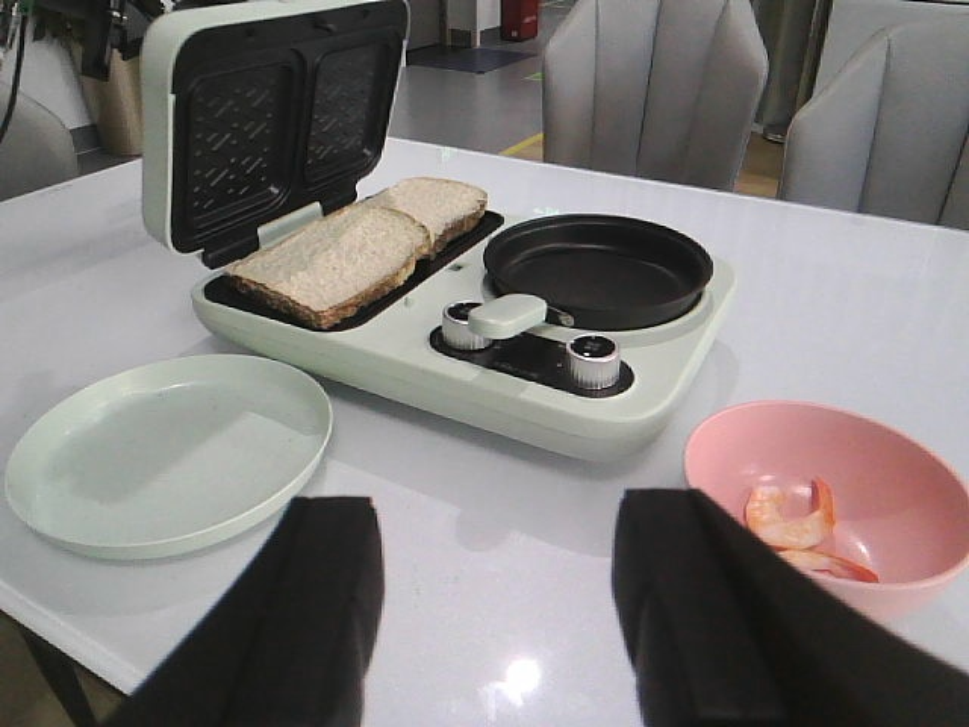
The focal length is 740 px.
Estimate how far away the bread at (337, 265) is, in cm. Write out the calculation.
True span ≈ 13.4 cm
Opposite edges: (265, 303), (420, 224)
Span in pixels = √((420 − 265)² + (303 − 224)²) = 174 px
Distance from the camera = focal length × true span ÷ span in pixels = 740 × 13.4 ÷ 174 = 57.0 cm
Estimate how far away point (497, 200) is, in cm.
87.4
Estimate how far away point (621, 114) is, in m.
1.778
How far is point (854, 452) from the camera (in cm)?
40.6
